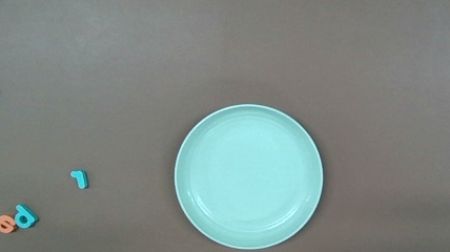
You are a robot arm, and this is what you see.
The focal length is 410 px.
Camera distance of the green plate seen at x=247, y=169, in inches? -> 22.2
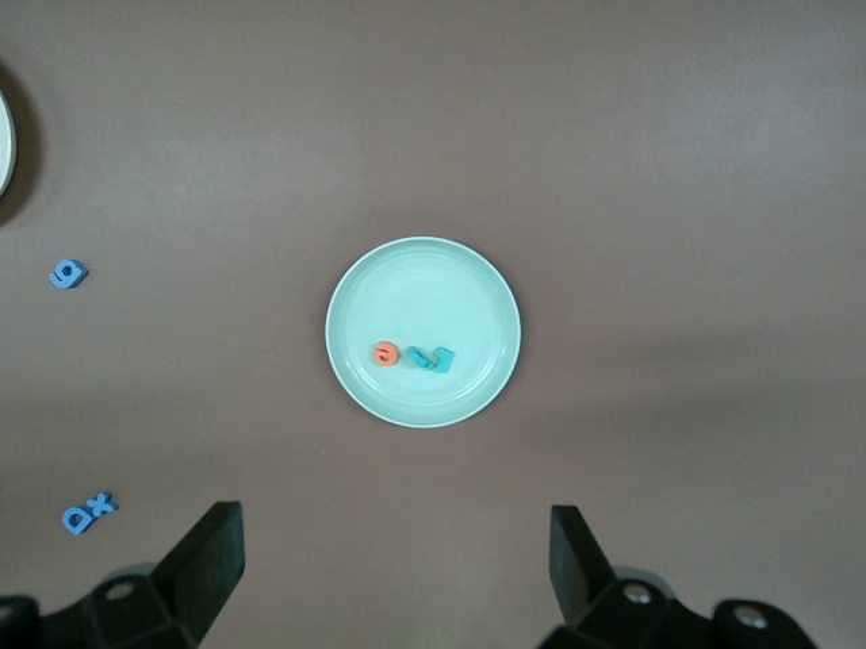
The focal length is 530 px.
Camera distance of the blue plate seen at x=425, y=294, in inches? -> 21.5
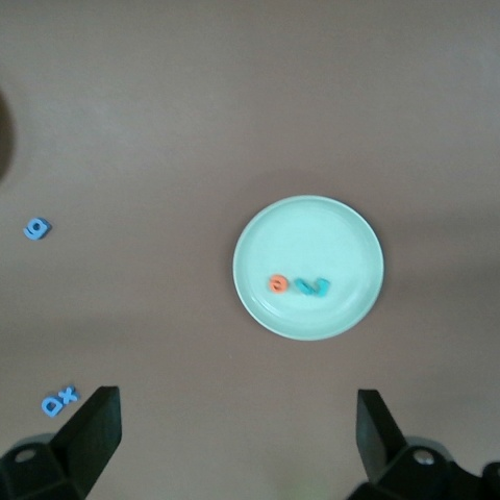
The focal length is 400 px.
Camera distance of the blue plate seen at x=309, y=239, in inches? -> 21.4
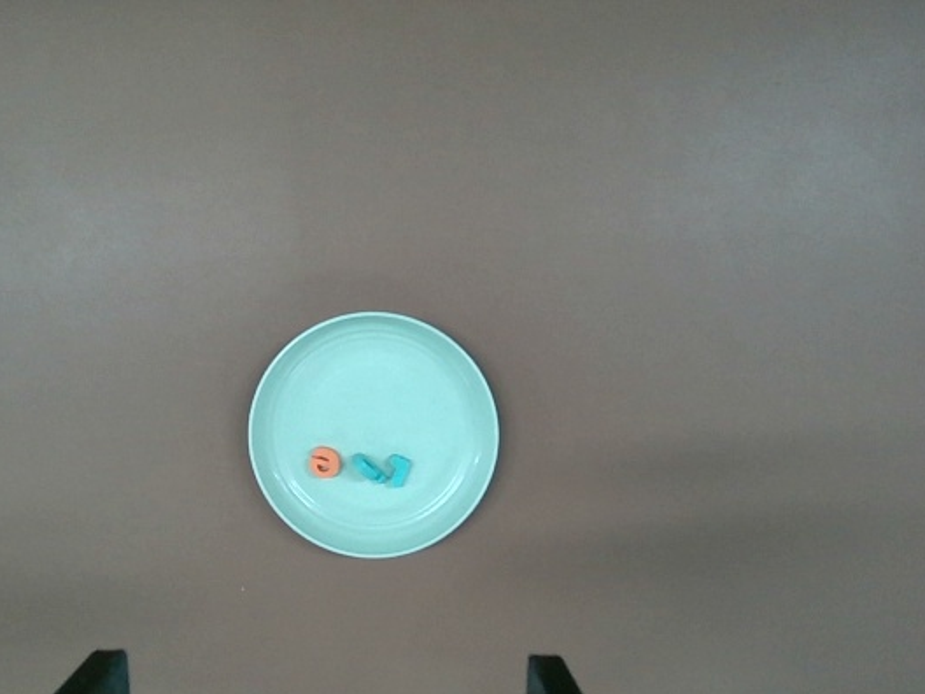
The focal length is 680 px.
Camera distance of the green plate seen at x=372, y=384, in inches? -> 21.7
